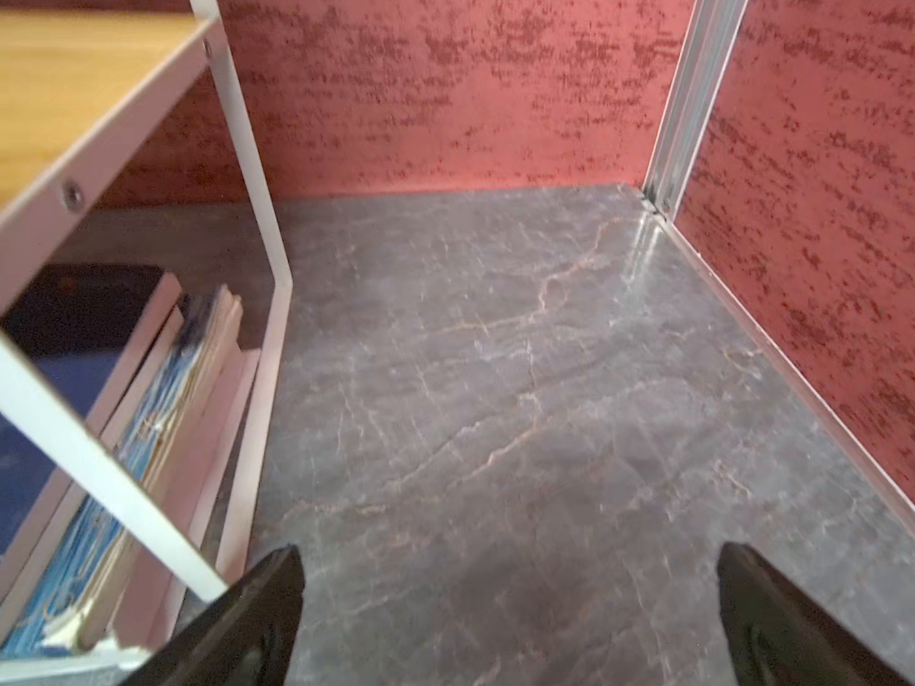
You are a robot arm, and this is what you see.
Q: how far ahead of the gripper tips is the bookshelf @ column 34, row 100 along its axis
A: Estimated 0.082 m.
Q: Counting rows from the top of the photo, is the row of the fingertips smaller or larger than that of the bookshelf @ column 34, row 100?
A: The row number is larger for the fingertips.
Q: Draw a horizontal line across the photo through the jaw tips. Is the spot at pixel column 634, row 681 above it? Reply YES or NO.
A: NO.
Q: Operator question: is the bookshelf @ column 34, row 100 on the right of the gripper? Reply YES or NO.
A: NO
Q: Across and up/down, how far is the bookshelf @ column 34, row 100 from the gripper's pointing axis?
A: Go 0.143 m left and 0.085 m up.
